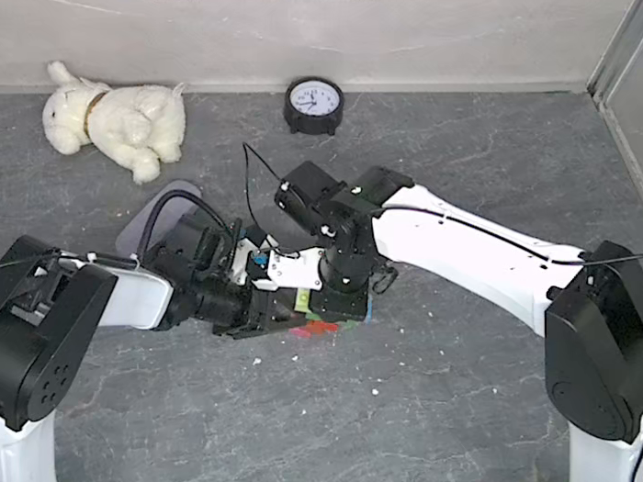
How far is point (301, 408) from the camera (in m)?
0.87
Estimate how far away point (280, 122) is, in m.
1.18
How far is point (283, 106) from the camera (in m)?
1.18
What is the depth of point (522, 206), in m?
1.07
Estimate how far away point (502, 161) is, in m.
1.13
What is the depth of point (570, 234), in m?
1.03
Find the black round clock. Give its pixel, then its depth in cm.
(312, 105), 117.8 cm
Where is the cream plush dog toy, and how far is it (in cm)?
(136, 128), 103.0 cm
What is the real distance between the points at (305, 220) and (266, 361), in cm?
27.3
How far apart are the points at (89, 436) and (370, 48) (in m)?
0.77
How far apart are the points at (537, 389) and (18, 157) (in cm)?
86.8
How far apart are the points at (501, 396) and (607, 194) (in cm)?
41.4
